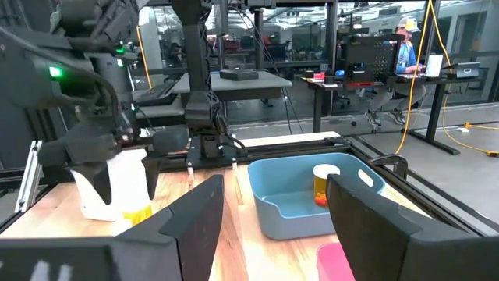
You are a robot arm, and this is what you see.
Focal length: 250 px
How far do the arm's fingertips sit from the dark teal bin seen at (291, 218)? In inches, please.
10.6 inches.
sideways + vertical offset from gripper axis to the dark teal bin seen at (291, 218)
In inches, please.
Right 1.6 inches; down 6.8 inches.
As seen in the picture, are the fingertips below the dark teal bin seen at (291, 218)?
No.
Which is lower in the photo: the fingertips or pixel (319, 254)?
Pixel (319, 254).
